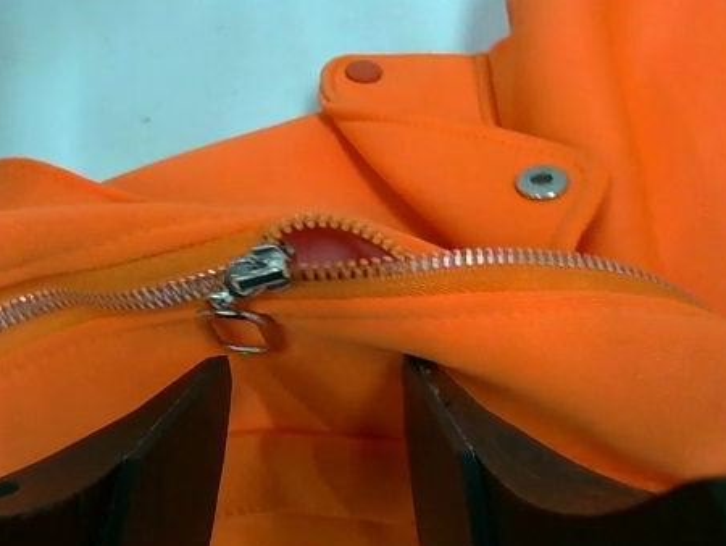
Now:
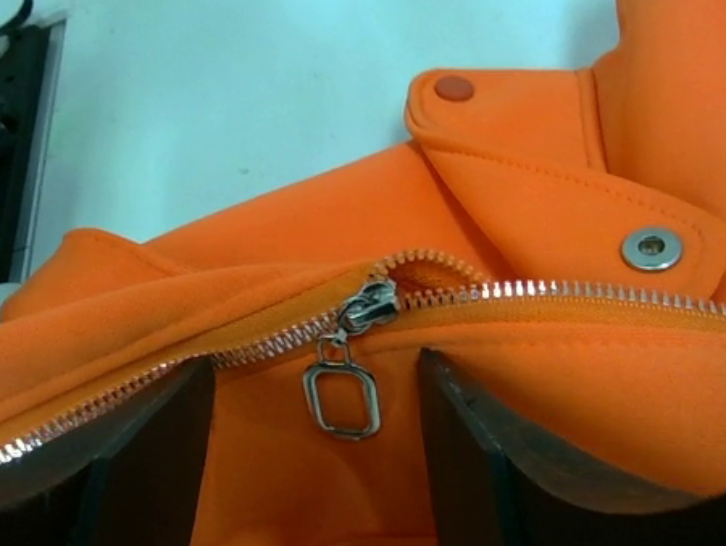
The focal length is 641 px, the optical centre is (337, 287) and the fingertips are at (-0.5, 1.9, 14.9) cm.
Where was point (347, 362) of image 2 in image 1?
[236, 316]
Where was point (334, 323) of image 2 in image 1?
[222, 283]
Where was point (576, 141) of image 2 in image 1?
[474, 113]
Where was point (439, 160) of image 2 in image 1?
[349, 129]
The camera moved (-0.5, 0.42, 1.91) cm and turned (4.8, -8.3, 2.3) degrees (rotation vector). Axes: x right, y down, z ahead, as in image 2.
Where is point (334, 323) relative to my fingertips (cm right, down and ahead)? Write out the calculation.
Match in image 1: (222, 283)
Lens distortion: small, but the parallax is too slight for a reliable depth
Estimated depth ≈ 14.2 cm
Right of the camera = (x − centre x) × depth ÷ focal length = (334 − 337) × 14.2 ÷ 641 = -0.1 cm
Down from the camera = (y − centre y) × depth ÷ focal length = (323 − 287) × 14.2 ÷ 641 = 0.8 cm
From the fingertips = (right, down, depth) − fingertips = (-0.1, 0.8, 14.2) − (-0.5, 1.9, 14.9) = (0.4, -1.1, -0.7) cm
Between the fingers? maybe
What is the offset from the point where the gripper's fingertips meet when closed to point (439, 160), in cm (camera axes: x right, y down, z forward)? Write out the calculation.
Match in image 1: (349, 129)
Lens distortion: small
With the camera's turn undone = (349, 129) rotated by (-4.8, 8.3, -2.3) degrees = (437, 181)
Shift in y = 181 − 160 = 21 px
Pixels from centre = 181 − 287 = -106 px
Depth = (focal length × move down − pixels from centre × move ahead) ÷ shift = (641 × 0.42 − (-106) × 1.91) ÷ 21 = (269.22 − (-202.46)) ÷ 21 = 471.68 ÷ 21 = 22.5 cm
Right of the camera = (x − centre x) × depth ÷ focal length = (439 − 337) × 22.5 ÷ 641 = 3.6 cm
Down from the camera = (y − centre y) × depth ÷ focal length = (160 − 287) × 22.5 ÷ 641 = -4.5 cm
From the fingertips = (right, down, depth) − fingertips = (3.6, -4.5, 22.5) − (-0.5, 1.9, 14.9) = (4.1, -6.4, 7.6) cm
Between the fingers? no
